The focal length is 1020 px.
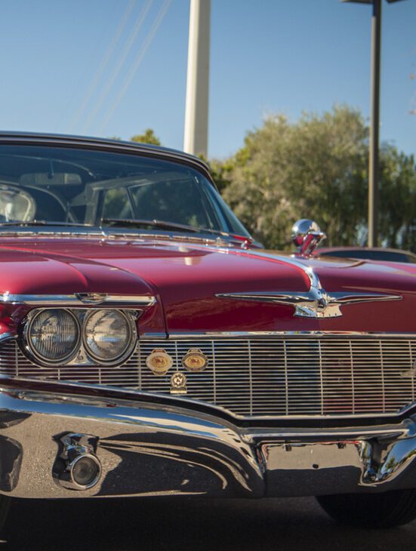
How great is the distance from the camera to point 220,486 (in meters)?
3.03

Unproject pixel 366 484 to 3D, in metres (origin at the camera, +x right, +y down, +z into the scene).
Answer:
(0.49, 0.64, 3.18)

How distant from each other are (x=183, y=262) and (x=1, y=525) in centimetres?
105

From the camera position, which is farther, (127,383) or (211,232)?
(211,232)

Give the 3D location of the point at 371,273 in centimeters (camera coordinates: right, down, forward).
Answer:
(56, -1, 351)

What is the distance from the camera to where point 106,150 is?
484 cm

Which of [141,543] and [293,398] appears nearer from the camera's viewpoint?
[293,398]

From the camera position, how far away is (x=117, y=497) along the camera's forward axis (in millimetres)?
2969

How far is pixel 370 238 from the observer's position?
13.7 m

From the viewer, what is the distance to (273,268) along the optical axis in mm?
3406

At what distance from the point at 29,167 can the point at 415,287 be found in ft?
6.25

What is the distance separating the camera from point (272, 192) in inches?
1364

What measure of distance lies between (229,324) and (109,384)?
409 mm

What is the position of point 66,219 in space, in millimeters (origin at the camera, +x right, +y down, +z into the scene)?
(-618, -246, 4429)

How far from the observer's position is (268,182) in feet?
113

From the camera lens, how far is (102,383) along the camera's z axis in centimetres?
299

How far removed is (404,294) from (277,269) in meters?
0.43

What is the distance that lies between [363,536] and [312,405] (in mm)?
1217

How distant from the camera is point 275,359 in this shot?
3158mm

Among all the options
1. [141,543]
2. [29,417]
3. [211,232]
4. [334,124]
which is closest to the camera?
[29,417]

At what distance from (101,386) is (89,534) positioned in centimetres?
111

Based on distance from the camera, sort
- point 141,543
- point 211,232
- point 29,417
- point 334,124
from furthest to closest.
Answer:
point 334,124
point 211,232
point 141,543
point 29,417
